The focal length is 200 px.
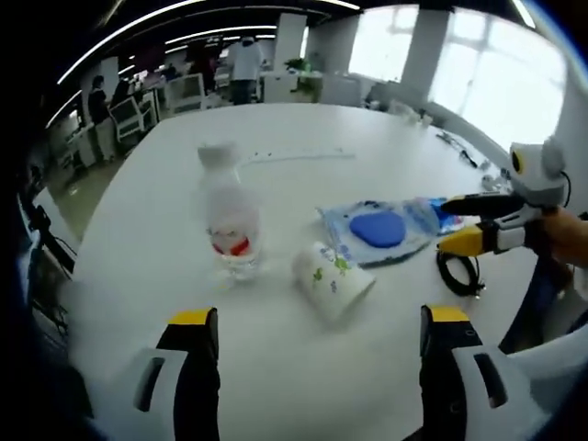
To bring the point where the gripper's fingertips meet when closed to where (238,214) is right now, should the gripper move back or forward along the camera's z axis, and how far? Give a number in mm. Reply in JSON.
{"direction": "forward", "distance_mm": 30}

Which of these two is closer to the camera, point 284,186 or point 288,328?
point 288,328

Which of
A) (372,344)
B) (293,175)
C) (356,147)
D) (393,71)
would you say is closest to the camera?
(372,344)

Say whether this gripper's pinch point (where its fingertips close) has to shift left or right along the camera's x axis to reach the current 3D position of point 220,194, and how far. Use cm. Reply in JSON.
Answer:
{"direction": "left", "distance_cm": 6.9}

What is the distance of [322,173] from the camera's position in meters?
0.426

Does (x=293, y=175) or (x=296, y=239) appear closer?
(x=296, y=239)

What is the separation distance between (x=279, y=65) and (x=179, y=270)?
213.07 inches

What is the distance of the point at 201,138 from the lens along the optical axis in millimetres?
499

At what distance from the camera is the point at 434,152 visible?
698 mm

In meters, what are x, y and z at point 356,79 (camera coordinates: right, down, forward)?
(0.483, -1.603, 1.646)

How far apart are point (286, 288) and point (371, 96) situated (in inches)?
110.49

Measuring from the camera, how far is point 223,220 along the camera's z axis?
15.0 centimetres

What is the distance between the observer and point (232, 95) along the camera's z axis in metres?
2.038

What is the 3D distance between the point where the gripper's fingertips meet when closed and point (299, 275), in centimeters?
9.7

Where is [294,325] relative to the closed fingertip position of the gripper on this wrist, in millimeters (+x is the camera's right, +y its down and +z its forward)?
(-19, 66, 85)

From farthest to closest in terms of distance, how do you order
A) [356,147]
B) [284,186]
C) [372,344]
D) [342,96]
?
[342,96], [356,147], [284,186], [372,344]

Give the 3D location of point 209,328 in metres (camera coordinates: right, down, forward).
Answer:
(-0.051, 0.050, 0.077)

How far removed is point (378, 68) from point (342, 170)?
11.760 ft

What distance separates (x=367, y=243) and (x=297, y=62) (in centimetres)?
348.4

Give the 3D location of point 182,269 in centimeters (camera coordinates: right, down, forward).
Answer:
(-18.6, 6.1, 23.0)

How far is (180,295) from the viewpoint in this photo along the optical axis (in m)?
0.205

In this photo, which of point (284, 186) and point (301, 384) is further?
point (284, 186)

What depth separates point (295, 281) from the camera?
0.248 metres

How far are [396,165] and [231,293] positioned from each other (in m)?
0.528

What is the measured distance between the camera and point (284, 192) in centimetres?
36.3

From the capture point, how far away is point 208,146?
0.369ft

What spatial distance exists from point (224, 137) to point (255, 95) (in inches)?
96.77
